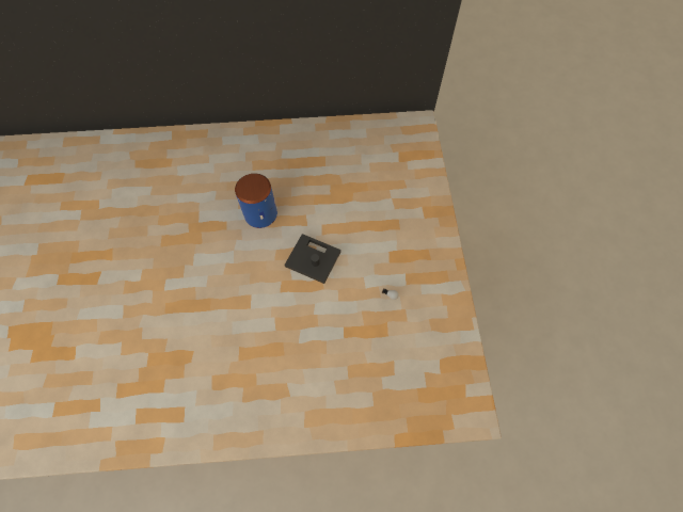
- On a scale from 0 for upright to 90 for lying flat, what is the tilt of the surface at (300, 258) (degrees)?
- 90°
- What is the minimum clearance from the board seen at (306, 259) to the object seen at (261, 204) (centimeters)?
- 7 cm
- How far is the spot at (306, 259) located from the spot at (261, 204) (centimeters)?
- 15 cm
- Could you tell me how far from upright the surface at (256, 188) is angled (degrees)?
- 90°
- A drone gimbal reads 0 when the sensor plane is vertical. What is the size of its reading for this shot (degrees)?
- 64°
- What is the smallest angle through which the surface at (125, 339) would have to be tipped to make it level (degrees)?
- 0°
